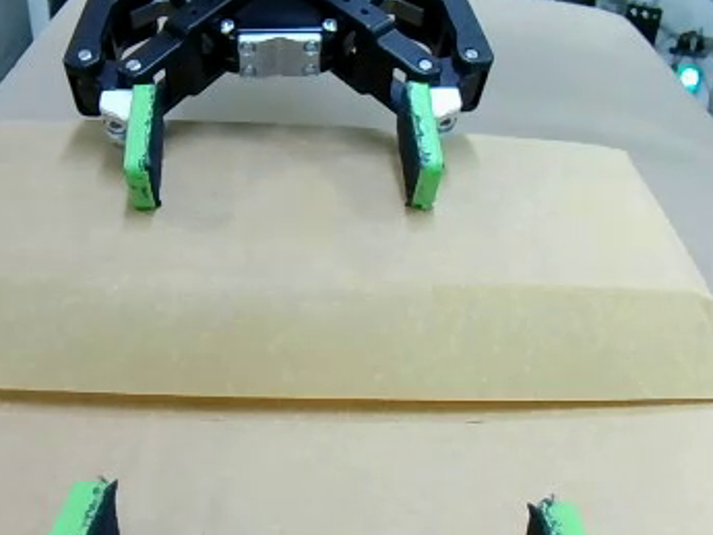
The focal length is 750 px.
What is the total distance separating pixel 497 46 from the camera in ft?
2.148

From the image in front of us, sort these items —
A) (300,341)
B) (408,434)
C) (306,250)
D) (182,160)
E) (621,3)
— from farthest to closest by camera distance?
(621,3), (182,160), (306,250), (300,341), (408,434)

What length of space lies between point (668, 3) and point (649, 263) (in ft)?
5.859

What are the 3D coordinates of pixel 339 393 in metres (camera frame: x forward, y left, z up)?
(0.183, 0.004, -0.031)

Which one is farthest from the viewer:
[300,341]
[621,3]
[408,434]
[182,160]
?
[621,3]

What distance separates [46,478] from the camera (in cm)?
14.7

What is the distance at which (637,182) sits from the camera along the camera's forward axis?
0.928ft

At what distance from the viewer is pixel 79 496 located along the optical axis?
0.388ft

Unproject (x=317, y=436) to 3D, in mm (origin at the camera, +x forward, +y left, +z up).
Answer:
(166, 9, -38)

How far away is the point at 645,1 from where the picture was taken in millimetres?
1558

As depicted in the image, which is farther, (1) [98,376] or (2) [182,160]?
(2) [182,160]

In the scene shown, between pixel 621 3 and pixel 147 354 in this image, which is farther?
pixel 621 3

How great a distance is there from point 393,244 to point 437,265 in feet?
0.053

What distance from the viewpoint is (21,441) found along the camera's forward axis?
0.509 feet

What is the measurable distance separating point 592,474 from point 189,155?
18.1 centimetres

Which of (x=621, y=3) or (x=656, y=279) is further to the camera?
(x=621, y=3)

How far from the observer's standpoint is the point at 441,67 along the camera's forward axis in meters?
0.259

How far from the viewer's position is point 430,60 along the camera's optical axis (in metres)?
0.258

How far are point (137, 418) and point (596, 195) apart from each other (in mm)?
186

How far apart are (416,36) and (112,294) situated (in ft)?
0.538

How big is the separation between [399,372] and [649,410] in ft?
0.223

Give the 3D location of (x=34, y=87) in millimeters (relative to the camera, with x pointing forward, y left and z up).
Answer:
(541, 250, 146)

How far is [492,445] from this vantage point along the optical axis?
0.168 metres
